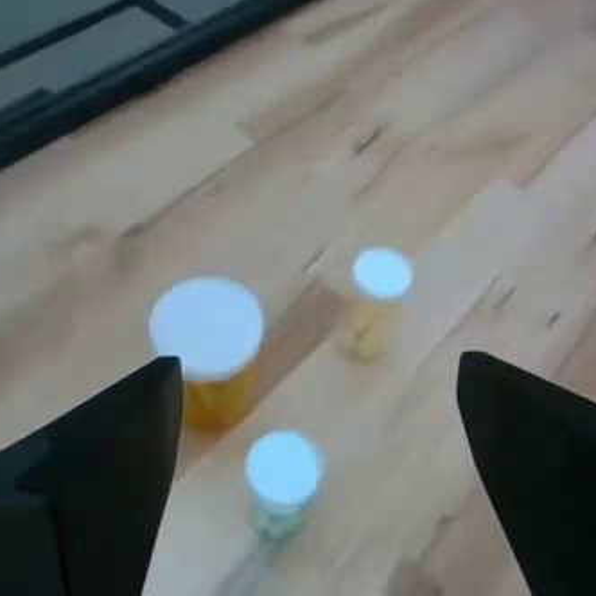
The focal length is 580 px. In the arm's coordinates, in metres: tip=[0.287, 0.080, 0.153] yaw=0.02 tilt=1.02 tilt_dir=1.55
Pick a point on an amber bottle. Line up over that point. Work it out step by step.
Amber bottle: pixel (205, 349)
Spot straight below the gripper: (261, 572)
Offset right in the picture: about -0.027 m
Offset up in the picture: about 0.067 m
Picture right, in the arm's axes = (cos(yaw), sin(yaw)) = (cos(0.02), sin(0.02)) = (1.000, 0.020)
Picture up, in the arm's axes = (-sin(yaw), cos(yaw)) = (-0.020, 1.000)
Move = offset right * picture right + offset up * picture up = -0.027 * (1.000, 0.020) + 0.067 * (-0.020, 1.000) = (-0.028, 0.066) m
New position = tip + move = (0.287, 0.080) + (-0.028, 0.066) = (0.259, 0.146) m
Distance to move = sqrt((-0.028)^2 + 0.066^2) = 0.072 m
Lined up to begin with (within 0.02 m)? 0.072 >= 0.02, so no
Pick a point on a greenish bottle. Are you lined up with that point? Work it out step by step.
Greenish bottle: pixel (282, 476)
Spot straight below the gripper: (261, 572)
Offset right in the picture: about 0.003 m
Offset up in the picture: about 0.019 m
Picture right, in the arm's axes = (cos(yaw), sin(yaw)) = (cos(0.02), sin(0.02)) = (1.000, 0.020)
Picture up, in the arm's axes = (-sin(yaw), cos(yaw)) = (-0.020, 1.000)
Move = offset right * picture right + offset up * picture up = 0.003 * (1.000, 0.020) + 0.019 * (-0.020, 1.000) = (0.003, 0.019) m
New position = tip + move = (0.287, 0.080) + (0.003, 0.019) = (0.290, 0.099) m
Distance to move = sqrt(0.003^2 + 0.019^2) = 0.019 m
Lined up (within 0.02 m)? 0.019 < 0.02, so yes
